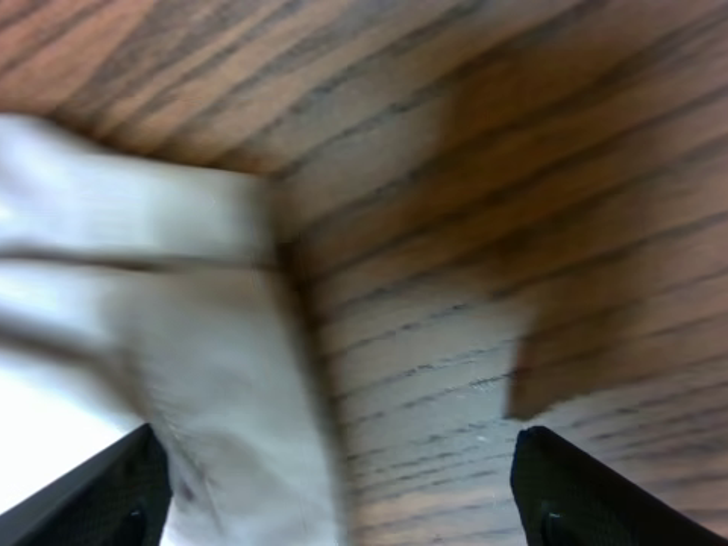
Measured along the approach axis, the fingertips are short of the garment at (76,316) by 0.026 metres.
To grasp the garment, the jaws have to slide left.
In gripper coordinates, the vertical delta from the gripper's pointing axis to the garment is 0.015 metres up.
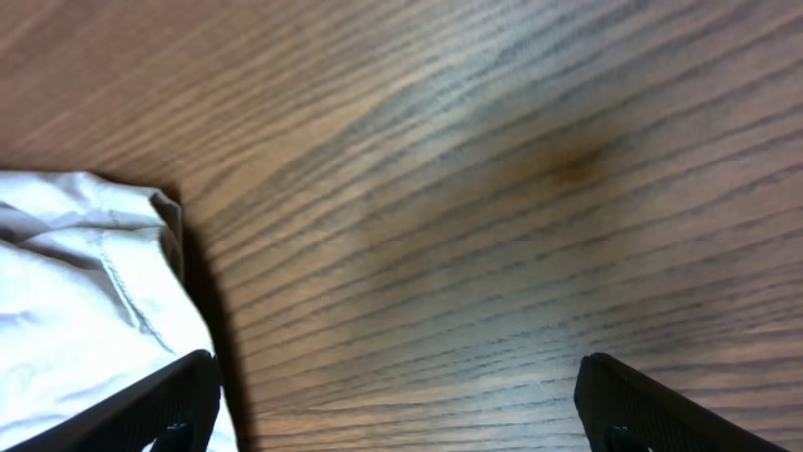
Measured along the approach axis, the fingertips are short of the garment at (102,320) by 0.095 metres.
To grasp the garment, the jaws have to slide left.
